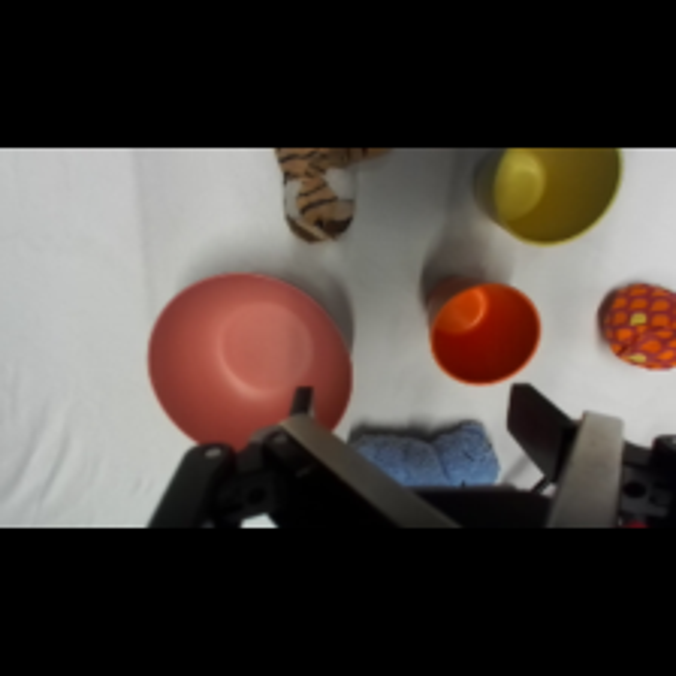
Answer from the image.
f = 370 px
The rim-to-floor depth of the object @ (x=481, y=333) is 0.07 m.
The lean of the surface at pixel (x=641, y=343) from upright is 52°.
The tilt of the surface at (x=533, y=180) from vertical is 84°.
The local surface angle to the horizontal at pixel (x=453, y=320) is 2°.
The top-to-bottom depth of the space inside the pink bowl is 0.05 m.
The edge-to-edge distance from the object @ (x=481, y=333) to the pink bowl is 0.07 m.
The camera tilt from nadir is 19°.
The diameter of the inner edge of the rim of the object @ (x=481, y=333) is 0.07 m.
